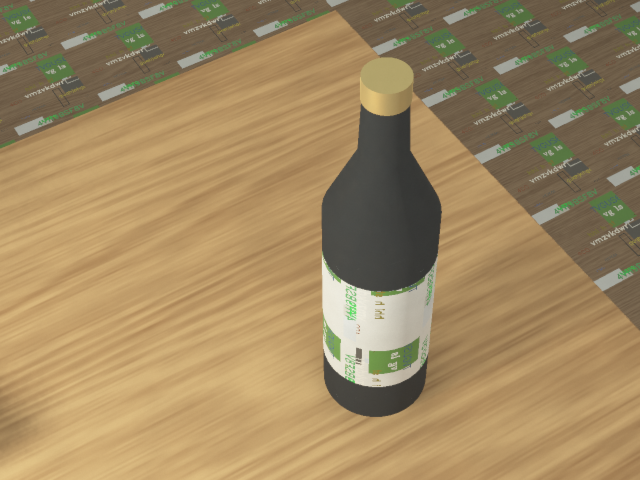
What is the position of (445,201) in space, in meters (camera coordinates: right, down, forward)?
(0.104, -0.032, 1.064)

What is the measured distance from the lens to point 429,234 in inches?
31.39

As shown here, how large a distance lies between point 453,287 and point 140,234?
25.6cm

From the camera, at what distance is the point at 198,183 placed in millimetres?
1080

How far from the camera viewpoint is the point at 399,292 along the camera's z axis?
821mm

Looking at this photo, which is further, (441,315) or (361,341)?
(441,315)

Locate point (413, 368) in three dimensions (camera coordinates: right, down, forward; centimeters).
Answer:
(6.5, 9.0, 90.2)

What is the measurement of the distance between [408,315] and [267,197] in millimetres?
260

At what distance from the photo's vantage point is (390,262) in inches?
31.30

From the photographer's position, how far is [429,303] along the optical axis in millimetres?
861

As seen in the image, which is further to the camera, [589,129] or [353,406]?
[589,129]

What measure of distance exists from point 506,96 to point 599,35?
25.5cm

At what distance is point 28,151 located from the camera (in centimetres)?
110.5

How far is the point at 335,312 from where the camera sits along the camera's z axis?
85.8 cm

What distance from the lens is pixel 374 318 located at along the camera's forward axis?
0.84 meters

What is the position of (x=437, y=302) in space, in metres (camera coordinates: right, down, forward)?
(0.091, 0.048, 0.998)

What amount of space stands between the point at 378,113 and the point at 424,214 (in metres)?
0.09

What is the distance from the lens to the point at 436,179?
108.0 cm

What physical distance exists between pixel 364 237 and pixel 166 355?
248mm

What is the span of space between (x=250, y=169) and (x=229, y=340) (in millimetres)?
176

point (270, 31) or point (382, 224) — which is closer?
point (382, 224)

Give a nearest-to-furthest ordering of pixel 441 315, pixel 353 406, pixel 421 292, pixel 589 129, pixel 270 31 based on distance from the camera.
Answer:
1. pixel 421 292
2. pixel 353 406
3. pixel 441 315
4. pixel 589 129
5. pixel 270 31

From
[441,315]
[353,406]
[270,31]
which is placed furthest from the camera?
[270,31]
